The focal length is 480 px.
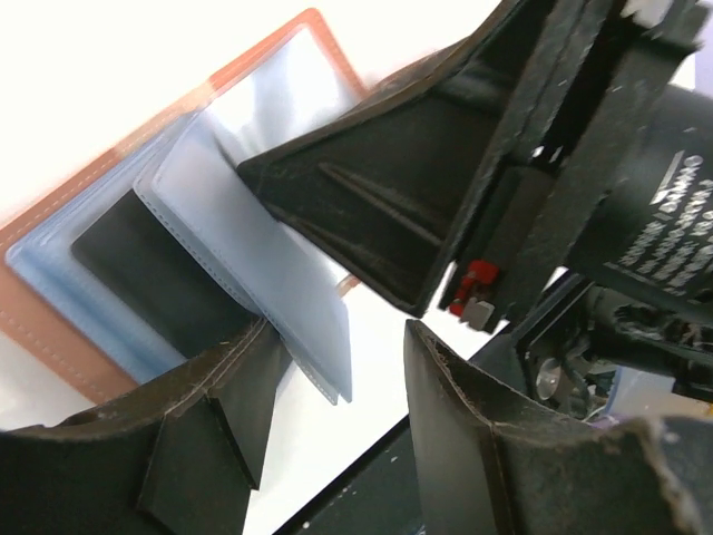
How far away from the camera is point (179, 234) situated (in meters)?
0.113

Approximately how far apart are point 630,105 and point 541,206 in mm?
27

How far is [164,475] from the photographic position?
63 millimetres

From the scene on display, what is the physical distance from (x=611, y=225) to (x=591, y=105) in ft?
0.097

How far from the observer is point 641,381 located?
17.53 inches

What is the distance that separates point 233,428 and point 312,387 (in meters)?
0.125

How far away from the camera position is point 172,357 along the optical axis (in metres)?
0.157

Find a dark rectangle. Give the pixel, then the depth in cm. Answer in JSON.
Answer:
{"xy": [148, 280], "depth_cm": 14.9}

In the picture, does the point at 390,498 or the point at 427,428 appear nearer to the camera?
the point at 427,428

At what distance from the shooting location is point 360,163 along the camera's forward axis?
0.143 metres

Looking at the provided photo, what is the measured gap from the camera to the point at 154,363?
154mm

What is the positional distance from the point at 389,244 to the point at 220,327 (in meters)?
0.064

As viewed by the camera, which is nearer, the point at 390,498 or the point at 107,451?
the point at 107,451

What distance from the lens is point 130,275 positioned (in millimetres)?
146

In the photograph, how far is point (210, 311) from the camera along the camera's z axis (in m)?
0.159

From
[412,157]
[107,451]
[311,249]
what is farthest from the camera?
[311,249]

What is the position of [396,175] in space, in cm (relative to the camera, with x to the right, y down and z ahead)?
(1.1, -2.6, 13.8)

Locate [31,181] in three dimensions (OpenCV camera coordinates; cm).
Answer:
(-9.6, -2.6, 14.1)
